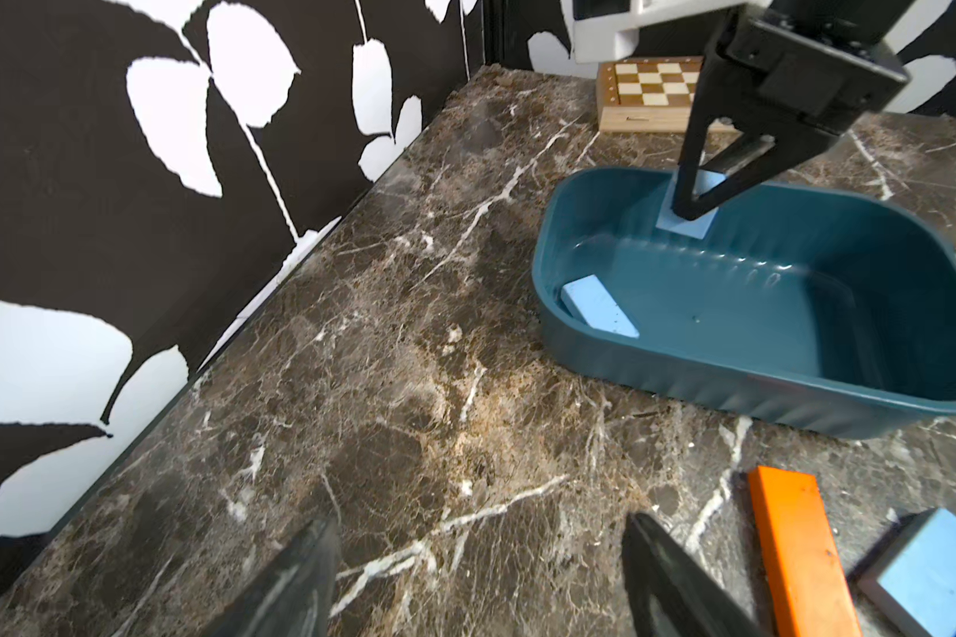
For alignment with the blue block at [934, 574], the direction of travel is right.
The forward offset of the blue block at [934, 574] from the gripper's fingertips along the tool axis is 0.050 metres.
